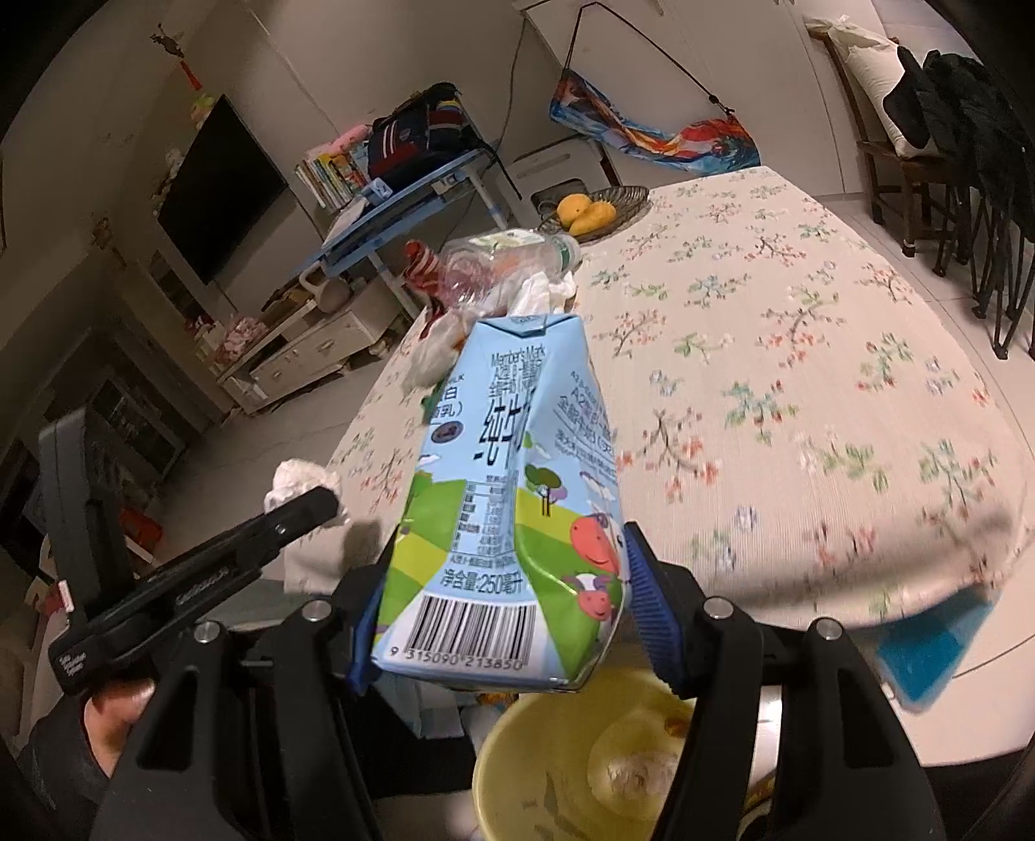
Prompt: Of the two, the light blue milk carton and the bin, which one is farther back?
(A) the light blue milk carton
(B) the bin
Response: B

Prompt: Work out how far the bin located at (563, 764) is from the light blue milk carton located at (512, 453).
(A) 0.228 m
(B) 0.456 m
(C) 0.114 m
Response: B

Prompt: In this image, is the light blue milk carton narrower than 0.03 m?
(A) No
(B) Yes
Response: A

